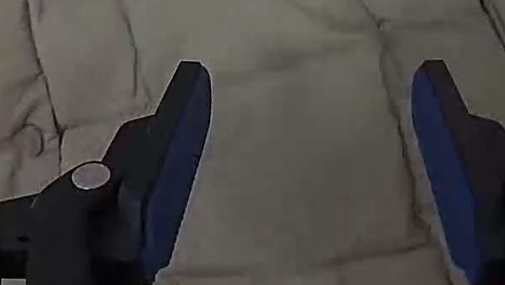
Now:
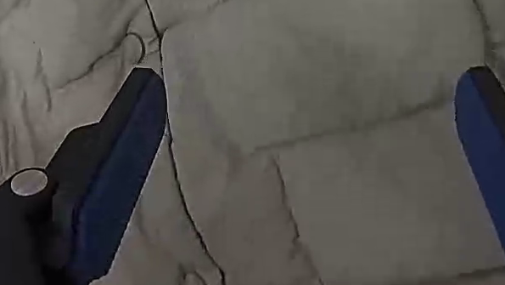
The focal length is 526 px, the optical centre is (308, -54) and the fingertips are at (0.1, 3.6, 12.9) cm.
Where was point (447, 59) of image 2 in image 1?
[368, 222]
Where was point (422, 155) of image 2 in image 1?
out of view
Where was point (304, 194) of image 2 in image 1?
out of view
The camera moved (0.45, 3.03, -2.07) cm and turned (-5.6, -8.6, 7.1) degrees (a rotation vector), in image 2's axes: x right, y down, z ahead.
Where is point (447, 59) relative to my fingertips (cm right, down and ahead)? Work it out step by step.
In image 1: (368, 222)
Lens distortion: too large to triangulate
Estimated depth ≈ 18.5 cm
Right of the camera ≈ 5.1 cm
Down from the camera ≈ 4.2 cm
Offset = (right, down, depth) − fingertips = (5.1, 4.2, 18.5) − (0.1, 3.6, 12.9) = (5.0, 0.6, 5.6) cm
Would closing now pinch that exact spot? no
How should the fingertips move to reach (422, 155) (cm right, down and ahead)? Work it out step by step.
In image 1: out of view, so can't triangulate
Estimated depth ≈ 18.3 cm
Right of the camera ≈ 4.3 cm
Down from the camera ≈ 7.8 cm
Offset = (right, down, depth) − fingertips = (4.3, 7.8, 18.3) − (0.1, 3.6, 12.9) = (4.2, 4.2, 5.4) cm
Would closing now pinch that exact spot? no
